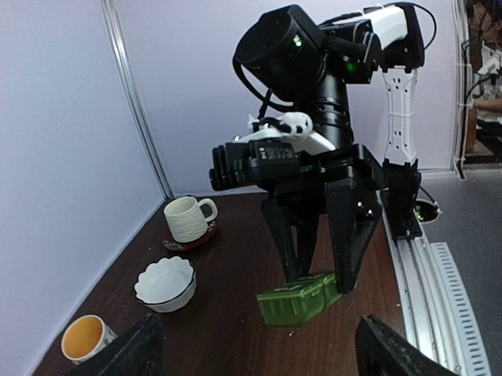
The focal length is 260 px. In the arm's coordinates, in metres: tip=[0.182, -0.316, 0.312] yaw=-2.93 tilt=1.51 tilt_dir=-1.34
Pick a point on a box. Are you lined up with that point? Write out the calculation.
Box: pixel (302, 298)
Where the gripper would land, going straight down: below the picture
Error right in the picture ≈ 0.017 m
Error up in the picture ≈ 0.044 m
Picture right, in the arm's axes = (cos(yaw), sin(yaw)) = (cos(-2.93), sin(-2.93)) = (-0.978, -0.210)
Picture up, in the arm's axes = (-sin(yaw), cos(yaw)) = (0.210, -0.978)
Move = error right · picture right + error up · picture up = 0.017 · (-0.978, -0.210) + 0.044 · (0.210, -0.978) = (-0.007, -0.047) m
Target = tip + move = (0.182, -0.316) + (-0.007, -0.047) = (0.175, -0.363) m
Distance to move = √((-0.007)² + (-0.047)²) = 0.048 m
Lined up (within 0.02 m)? 0.048 ≥ 0.02, so no
